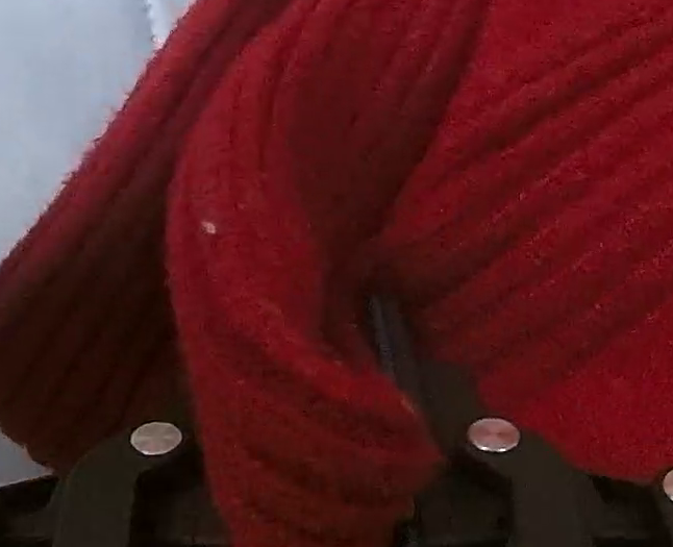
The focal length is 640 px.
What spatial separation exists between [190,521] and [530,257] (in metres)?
0.069

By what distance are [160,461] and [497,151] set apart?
0.074m

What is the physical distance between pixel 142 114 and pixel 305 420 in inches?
2.59

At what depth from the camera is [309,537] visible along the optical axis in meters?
0.070

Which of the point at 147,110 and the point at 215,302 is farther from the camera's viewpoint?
the point at 147,110

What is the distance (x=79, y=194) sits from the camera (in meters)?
0.107

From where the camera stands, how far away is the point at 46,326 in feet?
0.353

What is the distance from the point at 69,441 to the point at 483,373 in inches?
3.05

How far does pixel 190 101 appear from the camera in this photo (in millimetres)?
111

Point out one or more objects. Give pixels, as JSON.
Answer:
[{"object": "red knit sweater", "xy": [671, 117]}]

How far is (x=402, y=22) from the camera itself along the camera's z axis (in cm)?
10.7

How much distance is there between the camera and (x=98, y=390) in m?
0.114

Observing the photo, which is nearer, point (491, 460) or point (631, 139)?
point (491, 460)

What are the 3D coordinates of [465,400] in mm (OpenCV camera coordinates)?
(18, 18, 88)

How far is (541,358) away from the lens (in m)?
0.108

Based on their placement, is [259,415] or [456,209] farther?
[456,209]

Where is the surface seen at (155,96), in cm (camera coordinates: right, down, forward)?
(-3.3, -3.2, 11.0)

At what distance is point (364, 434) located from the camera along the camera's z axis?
75 millimetres
